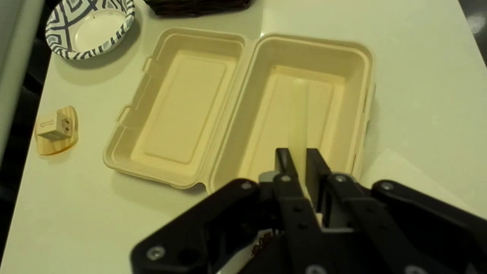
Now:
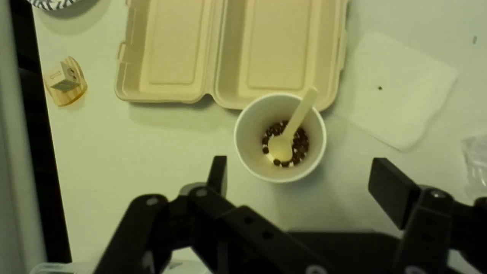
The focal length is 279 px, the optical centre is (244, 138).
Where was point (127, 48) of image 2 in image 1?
[130, 112]
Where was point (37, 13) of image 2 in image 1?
[54, 58]
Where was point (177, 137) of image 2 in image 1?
[156, 219]
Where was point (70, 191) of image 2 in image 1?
[15, 256]
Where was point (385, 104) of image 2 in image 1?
hidden
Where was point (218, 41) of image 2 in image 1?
[226, 128]
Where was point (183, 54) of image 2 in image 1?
[186, 130]
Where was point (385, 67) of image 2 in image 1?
hidden
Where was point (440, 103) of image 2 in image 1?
hidden
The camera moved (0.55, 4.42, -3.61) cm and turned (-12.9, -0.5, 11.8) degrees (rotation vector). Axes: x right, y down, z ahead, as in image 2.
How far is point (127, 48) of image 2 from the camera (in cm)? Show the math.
In image 1: (130, 112)
Lens distortion: small
Without the rotation = (130, 112) rotated by (12.9, 0.5, -11.8) degrees = (119, 72)
Shift in y = 72 - 48 = 24 px
Pixels from centre = 72 - 138 = -66 px
Depth = (focal length · move down - pixels from centre · move ahead) / shift = (279 · 4.42 - (-66) · (-3.61)) / 24 = (1233.18 - 238.26) / 24 = 994.92 / 24 = 41.5 cm
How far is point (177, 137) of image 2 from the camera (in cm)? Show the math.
In image 1: (156, 219)
Lens distortion: small
Without the rotation = (156, 219) rotated by (12.9, 0.5, -11.8) degrees = (174, 169)
Shift in y = 169 - 137 = 32 px
Pixels from centre = 169 - 138 = 31 px
Depth = (focal length · move down - pixels from centre · move ahead) / shift = (279 · 4.42 - 31 · (-3.61)) / 32 = (1233.18 - (-111.91)) / 32 = 1345.09 / 32 = 42.0 cm
